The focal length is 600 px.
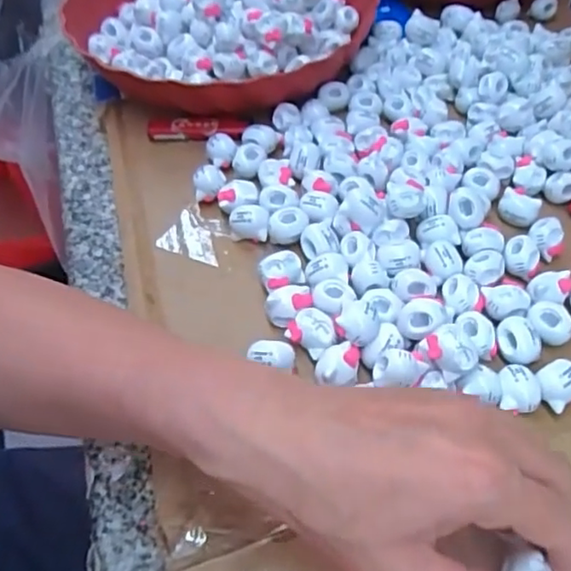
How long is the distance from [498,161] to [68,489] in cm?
37.0

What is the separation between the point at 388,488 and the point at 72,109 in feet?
1.339

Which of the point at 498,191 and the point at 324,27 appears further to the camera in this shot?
the point at 324,27

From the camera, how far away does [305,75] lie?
0.423 meters

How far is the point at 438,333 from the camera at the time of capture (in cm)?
29.1

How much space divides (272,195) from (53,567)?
0.273 metres

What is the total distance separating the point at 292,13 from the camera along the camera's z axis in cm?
44.2

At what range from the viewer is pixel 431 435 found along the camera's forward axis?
207 mm

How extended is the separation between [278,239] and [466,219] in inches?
4.57

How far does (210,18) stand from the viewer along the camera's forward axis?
437mm

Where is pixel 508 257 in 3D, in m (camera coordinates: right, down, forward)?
(0.133, -0.017, 0.346)

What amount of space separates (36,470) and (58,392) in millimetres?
226

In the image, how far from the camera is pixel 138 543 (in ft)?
0.935

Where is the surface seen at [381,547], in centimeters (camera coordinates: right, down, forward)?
(3.2, 8.7, 20.2)

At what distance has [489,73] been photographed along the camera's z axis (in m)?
0.429

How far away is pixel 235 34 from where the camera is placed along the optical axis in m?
0.435

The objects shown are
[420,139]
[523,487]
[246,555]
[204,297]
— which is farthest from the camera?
[420,139]

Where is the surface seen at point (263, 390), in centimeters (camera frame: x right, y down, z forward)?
(-0.7, 4.0, 23.3)

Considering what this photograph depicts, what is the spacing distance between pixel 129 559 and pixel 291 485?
11.5 cm

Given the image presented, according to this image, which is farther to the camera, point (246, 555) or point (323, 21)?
point (323, 21)

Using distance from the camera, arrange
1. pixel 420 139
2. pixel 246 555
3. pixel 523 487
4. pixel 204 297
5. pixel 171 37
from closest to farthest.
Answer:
1. pixel 523 487
2. pixel 246 555
3. pixel 204 297
4. pixel 420 139
5. pixel 171 37

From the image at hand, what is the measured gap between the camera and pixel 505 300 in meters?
0.323

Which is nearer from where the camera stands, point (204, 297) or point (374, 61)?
point (204, 297)
